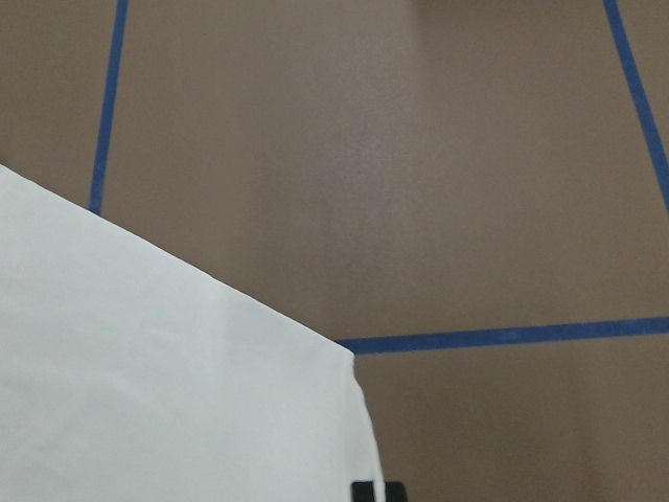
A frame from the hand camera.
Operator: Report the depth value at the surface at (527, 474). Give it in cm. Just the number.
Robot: 27.5
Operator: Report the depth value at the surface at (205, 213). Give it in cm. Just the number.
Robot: 34.6
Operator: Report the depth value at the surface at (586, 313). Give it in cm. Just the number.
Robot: 30.1
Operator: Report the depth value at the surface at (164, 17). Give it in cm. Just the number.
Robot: 41.0
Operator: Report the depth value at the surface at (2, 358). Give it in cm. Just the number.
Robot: 32.3
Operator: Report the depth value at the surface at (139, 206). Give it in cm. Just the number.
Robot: 35.2
